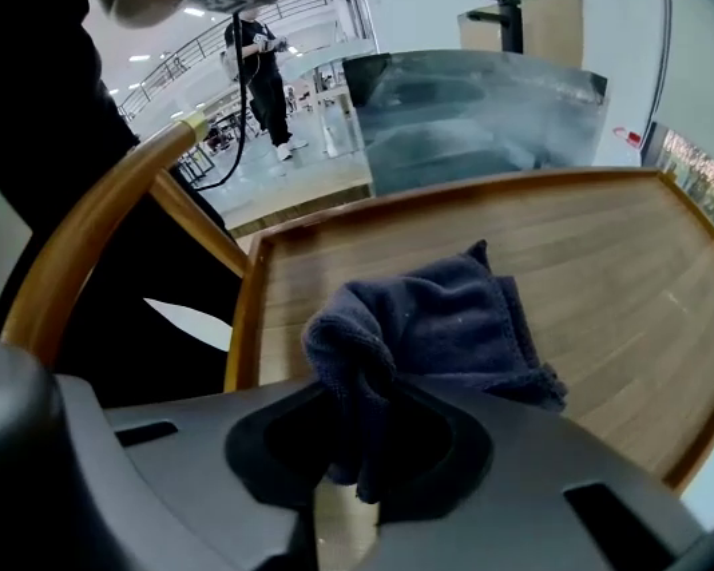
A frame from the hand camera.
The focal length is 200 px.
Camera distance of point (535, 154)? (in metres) about 0.254 metres
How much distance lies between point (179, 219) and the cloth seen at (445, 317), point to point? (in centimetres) about 19.6 centimetres
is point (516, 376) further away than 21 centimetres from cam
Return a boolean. false
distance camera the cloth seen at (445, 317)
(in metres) about 0.117 metres
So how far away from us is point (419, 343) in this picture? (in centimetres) about 11.4 centimetres
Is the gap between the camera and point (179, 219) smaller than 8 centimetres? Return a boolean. false
